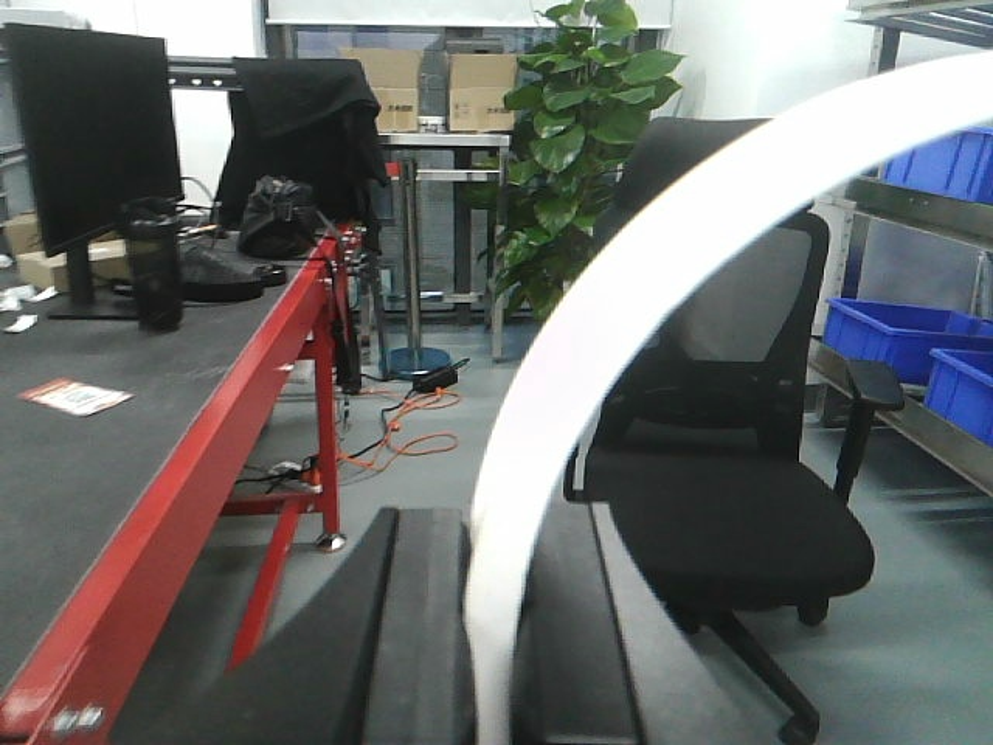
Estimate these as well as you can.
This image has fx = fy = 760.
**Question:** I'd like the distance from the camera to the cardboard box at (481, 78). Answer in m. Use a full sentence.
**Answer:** The range from the camera to the cardboard box at (481, 78) is 2.821 m.

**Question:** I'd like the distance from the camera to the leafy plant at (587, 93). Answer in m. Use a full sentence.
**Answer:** The range from the camera to the leafy plant at (587, 93) is 2.749 m.

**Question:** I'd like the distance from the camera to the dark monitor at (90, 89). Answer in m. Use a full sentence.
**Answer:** The range from the camera to the dark monitor at (90, 89) is 1.189 m.

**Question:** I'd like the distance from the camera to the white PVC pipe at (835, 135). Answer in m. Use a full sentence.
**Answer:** The range from the camera to the white PVC pipe at (835, 135) is 0.078 m.

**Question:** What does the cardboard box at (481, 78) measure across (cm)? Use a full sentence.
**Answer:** The width across the cardboard box at (481, 78) works out to 20.1 cm.

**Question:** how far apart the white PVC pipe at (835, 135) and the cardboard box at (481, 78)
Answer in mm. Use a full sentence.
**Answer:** In the real scene, the white PVC pipe at (835, 135) and the cardboard box at (481, 78) are separated by 2897 mm, point to point.

